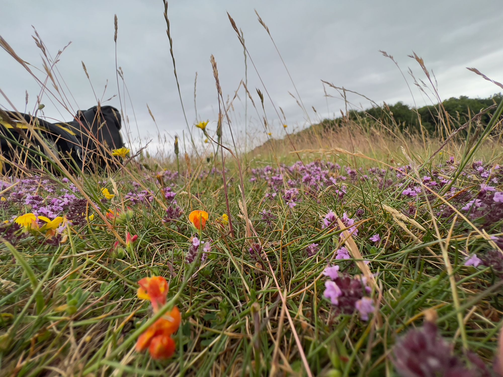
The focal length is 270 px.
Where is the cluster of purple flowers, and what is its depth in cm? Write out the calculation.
Location: (347, 293)
Edges: (324, 271), (370, 313)
Span in the image = √((370 − 324)² + (313 − 271)²) = 62 px
Actual span ≈ 2.2 cm
Distance = focal length × actual span ÷ span in the image = 270 × 2.2 ÷ 62 = 9.6 cm
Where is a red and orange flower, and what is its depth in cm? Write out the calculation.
Location: (163, 324)
Edges: (155, 276), (161, 359)
Span in the image = √((161 − 155)² + (359 − 276)²) = 83 px
Actual span ≈ 2.8 cm
Distance = focal length × actual span ÷ span in the image = 270 × 2.8 ÷ 83 = 9.1 cm
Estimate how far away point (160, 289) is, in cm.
9.6
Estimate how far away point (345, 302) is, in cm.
9.5
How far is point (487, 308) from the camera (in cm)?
10.9
